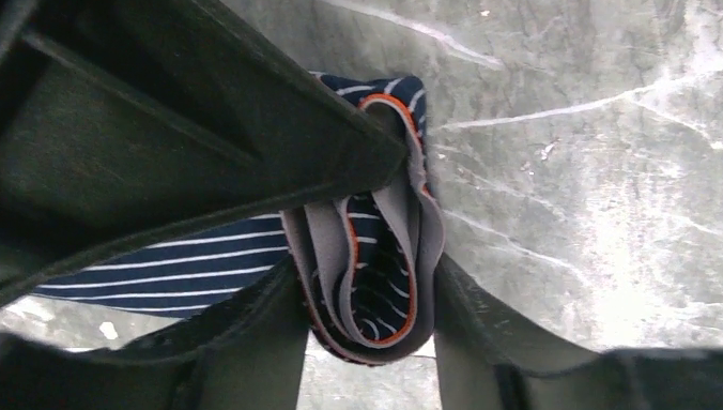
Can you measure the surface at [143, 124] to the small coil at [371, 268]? Around 7.6 centimeters
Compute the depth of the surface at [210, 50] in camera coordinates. Around 9.8 centimeters
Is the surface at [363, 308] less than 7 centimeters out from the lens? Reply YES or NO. NO
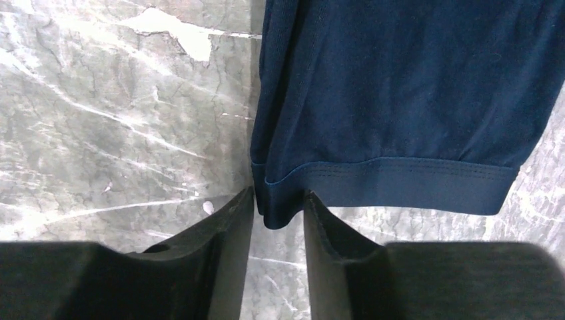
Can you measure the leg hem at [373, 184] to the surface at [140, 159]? Around 12.4 centimeters
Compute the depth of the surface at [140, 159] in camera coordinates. Around 12.9 centimeters
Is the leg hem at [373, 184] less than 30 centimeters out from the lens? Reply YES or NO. YES
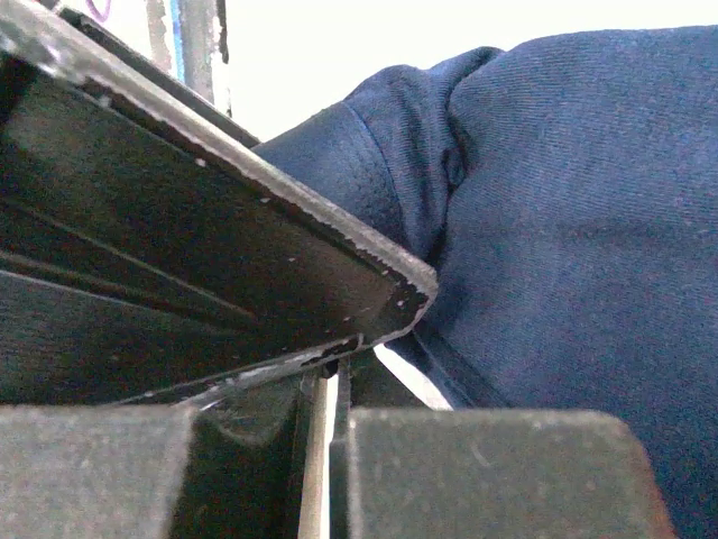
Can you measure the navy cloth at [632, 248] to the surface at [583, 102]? Around 2.6 centimeters
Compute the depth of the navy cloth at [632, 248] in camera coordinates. Around 8.1 centimeters
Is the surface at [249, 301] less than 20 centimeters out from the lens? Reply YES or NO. YES
